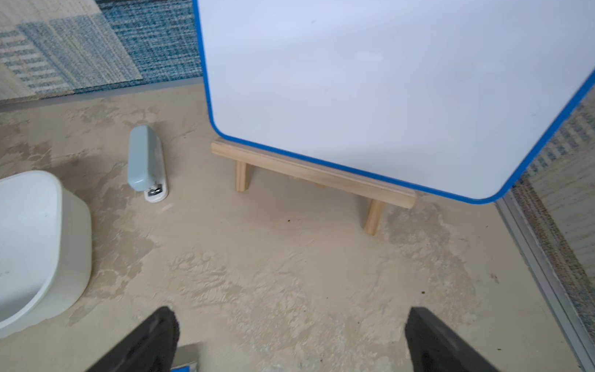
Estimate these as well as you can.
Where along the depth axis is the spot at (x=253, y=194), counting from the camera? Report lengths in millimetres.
345 mm
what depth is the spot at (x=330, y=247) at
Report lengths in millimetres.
314 mm
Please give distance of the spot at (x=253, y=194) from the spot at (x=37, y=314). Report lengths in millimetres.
258 mm
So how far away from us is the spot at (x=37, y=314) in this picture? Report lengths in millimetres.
252 mm
